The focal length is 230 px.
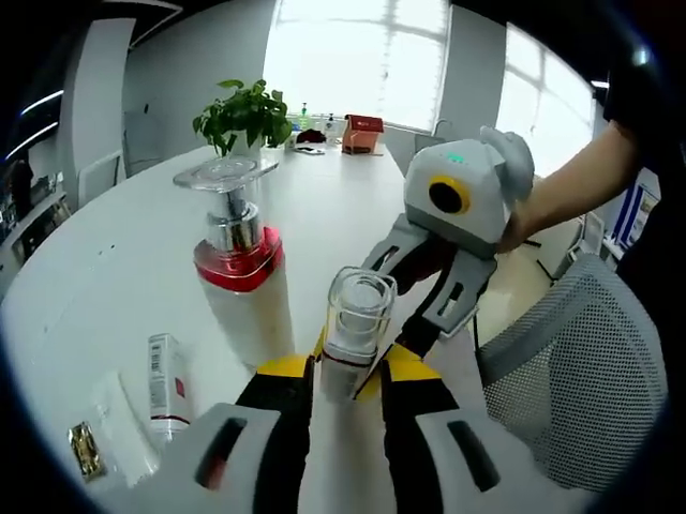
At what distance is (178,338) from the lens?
0.172 meters

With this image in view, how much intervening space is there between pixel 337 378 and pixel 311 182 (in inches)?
21.59

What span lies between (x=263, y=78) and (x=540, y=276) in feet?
11.867

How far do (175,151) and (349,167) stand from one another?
2645 millimetres

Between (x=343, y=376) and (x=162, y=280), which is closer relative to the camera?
(x=343, y=376)

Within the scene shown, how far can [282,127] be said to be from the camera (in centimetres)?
71.5

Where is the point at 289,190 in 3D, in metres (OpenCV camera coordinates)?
(-0.141, -0.161, 0.519)

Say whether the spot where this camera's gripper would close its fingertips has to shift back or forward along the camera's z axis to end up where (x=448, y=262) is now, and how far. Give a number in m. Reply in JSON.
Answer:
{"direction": "forward", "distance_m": 0.041}

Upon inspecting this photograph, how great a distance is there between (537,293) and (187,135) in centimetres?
412.0

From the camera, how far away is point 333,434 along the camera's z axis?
0.134 metres

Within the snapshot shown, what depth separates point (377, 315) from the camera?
92 millimetres

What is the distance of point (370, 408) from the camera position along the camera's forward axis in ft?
0.509

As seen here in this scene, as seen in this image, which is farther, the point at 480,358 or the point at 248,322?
the point at 480,358

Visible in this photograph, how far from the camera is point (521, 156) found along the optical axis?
0.321 feet

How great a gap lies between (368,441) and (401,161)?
2331 mm

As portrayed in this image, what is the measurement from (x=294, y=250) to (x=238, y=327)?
22.6 centimetres

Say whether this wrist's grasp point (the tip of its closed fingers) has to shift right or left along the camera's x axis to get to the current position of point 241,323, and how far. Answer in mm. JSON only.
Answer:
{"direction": "left", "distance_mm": 51}

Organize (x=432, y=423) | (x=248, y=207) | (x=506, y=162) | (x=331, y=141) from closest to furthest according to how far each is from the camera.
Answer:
(x=432, y=423) → (x=248, y=207) → (x=506, y=162) → (x=331, y=141)

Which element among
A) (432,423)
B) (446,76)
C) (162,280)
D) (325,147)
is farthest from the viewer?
(446,76)

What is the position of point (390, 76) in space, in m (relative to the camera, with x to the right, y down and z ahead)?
(0.412, -1.758, 1.668)

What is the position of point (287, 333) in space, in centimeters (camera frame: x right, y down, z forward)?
(-3.8, 4.8, 13.3)

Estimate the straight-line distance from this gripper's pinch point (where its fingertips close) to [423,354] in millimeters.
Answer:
51

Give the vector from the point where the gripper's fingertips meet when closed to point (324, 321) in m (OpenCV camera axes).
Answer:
(-0.022, 0.017, 0.102)

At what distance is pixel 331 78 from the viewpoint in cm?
170.8

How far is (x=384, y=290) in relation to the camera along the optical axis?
10.2 centimetres

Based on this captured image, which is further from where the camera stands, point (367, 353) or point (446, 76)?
point (446, 76)

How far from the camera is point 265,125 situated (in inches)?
25.40
